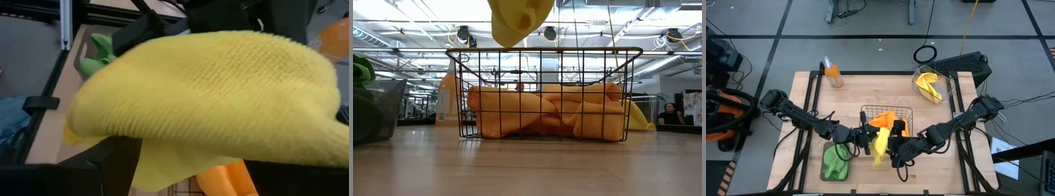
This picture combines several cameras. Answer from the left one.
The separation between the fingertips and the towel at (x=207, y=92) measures 4.6 centimetres.
